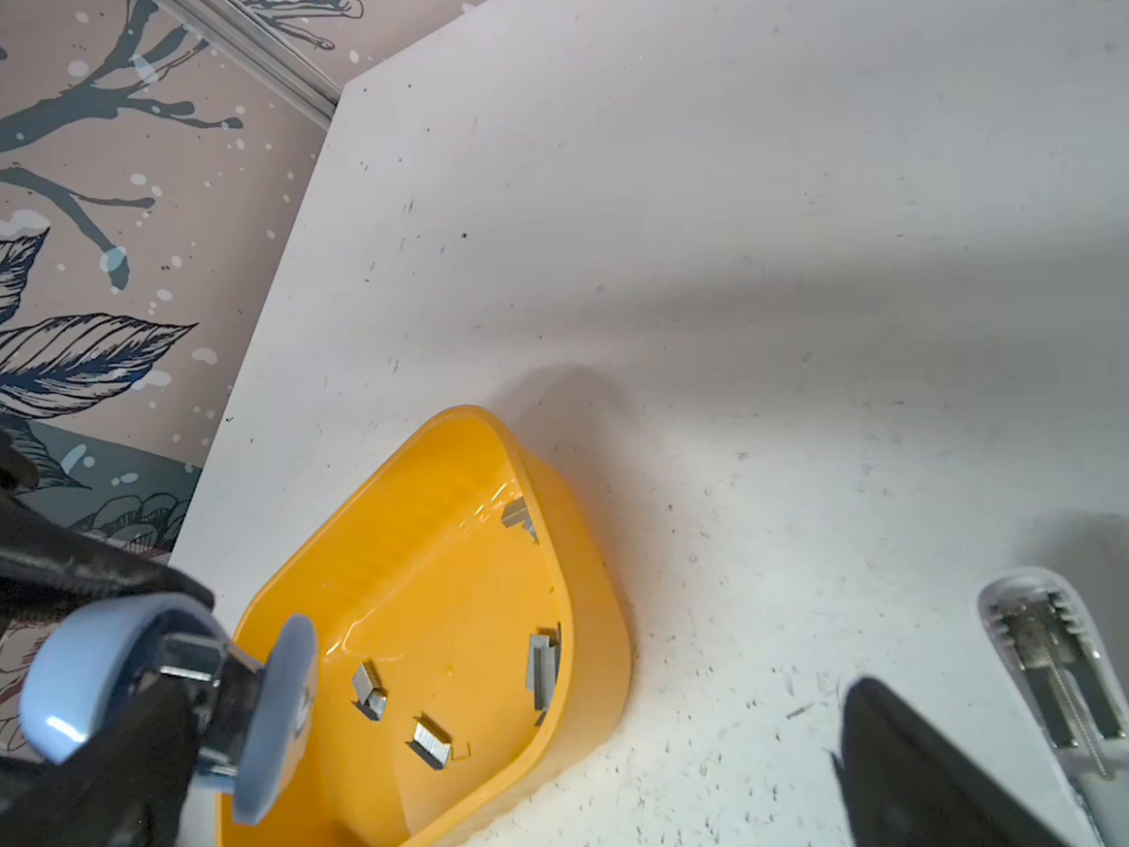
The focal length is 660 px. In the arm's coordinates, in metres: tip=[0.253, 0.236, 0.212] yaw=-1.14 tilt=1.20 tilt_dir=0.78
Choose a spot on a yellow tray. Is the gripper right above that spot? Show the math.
Yellow tray: at (432, 587)
Going straight down, the gripper lands at: (906, 763)
Offset right in the image: about -0.229 m
Offset up in the image: about 0.093 m
Image right, in the arm's axes = (cos(yaw), sin(yaw)) = (cos(-1.14), sin(-1.14)) = (0.418, -0.909)
Image up, in the arm's axes = (-sin(yaw), cos(yaw)) = (0.909, 0.418)
Move = offset right * image right + offset up * image up = -0.229 * (0.418, -0.909) + 0.093 * (0.909, 0.418) = (-0.011, 0.247) m
Goal = tip + move = (0.253, 0.236) + (-0.011, 0.247) = (0.242, 0.483) m
Length of the move = sqrt((-0.011)^2 + 0.247^2) = 0.247 m
Lined up (within 0.02 m)? 0.247 >= 0.02, so no
